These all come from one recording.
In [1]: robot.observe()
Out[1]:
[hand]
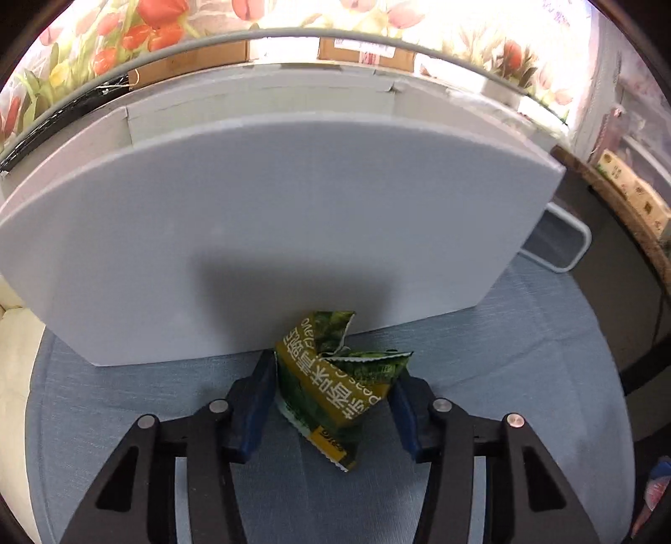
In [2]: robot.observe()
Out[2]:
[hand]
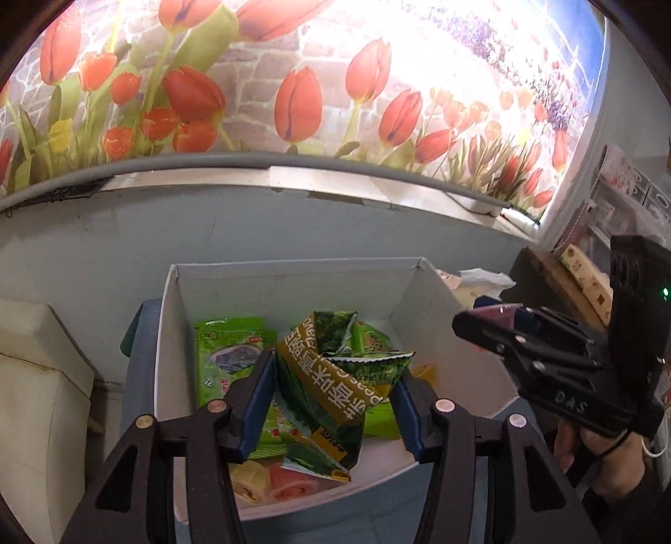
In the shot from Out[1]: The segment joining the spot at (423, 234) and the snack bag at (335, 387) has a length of 6.9 centimetres.
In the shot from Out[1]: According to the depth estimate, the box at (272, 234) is 7.7 centimetres from the camera.
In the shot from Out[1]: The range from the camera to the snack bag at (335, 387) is 9.6 centimetres.
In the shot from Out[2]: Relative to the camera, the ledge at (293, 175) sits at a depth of 38.8 centimetres.
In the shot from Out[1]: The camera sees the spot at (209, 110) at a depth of 18.1 centimetres.
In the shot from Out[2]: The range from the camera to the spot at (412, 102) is 28.0 centimetres.
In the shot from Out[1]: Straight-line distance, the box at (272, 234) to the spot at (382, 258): 4.5 centimetres.
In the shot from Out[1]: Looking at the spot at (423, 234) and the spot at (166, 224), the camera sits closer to the spot at (166, 224).
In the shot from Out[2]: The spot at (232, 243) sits 38.7 centimetres from the camera.
